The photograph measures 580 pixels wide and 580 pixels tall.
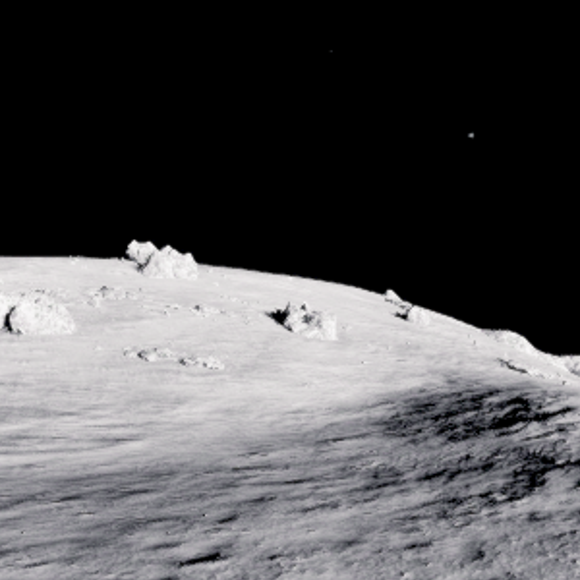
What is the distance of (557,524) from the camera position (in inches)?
413

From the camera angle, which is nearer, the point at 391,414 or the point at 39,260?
the point at 391,414

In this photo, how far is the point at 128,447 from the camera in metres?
23.3

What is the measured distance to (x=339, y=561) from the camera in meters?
9.27

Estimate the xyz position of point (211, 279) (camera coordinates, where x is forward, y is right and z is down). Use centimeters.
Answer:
(7750, -883, -107)

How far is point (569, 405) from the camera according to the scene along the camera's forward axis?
2784 centimetres

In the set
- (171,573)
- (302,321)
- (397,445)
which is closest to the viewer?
(171,573)

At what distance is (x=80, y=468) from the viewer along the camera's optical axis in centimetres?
1878

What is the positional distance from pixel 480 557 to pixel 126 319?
158 ft

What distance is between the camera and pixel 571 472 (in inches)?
574

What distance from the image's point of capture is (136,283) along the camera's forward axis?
6895 cm

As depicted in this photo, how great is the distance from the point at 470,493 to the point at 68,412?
21796 mm

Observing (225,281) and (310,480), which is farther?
(225,281)

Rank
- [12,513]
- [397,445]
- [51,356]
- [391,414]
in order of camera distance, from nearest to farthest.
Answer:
1. [12,513]
2. [397,445]
3. [391,414]
4. [51,356]

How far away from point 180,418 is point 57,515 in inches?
698

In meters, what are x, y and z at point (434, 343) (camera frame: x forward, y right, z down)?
(69.62, 16.96, 6.36)

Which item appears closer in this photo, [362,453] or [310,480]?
[310,480]

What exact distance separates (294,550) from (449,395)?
2964 cm

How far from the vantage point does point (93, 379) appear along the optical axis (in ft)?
122

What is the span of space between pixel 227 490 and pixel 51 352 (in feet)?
100

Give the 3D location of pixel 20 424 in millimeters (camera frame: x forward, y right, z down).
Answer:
(27577, -10797, 5613)

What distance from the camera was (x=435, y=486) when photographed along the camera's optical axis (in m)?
14.5

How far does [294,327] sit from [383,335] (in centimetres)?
1325
